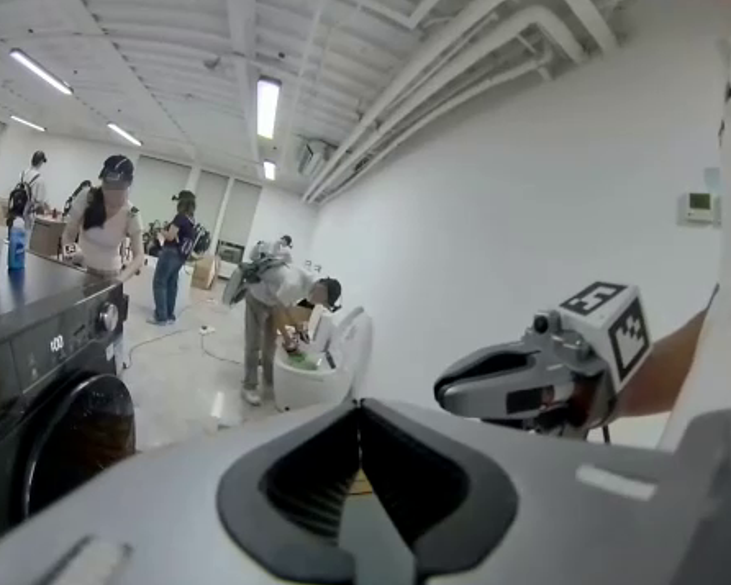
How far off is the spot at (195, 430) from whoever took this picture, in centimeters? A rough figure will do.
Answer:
It's 134 cm away.
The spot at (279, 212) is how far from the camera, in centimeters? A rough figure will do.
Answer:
Estimated at 412 cm.
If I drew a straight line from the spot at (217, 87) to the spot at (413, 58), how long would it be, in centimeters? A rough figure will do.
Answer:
It comes to 245 cm.
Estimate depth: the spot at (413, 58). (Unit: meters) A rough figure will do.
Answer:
The camera is 1.07 m from the spot at (413, 58).
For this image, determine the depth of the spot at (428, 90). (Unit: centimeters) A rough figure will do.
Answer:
I'd estimate 124 cm.
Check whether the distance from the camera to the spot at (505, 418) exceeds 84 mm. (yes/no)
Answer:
Yes
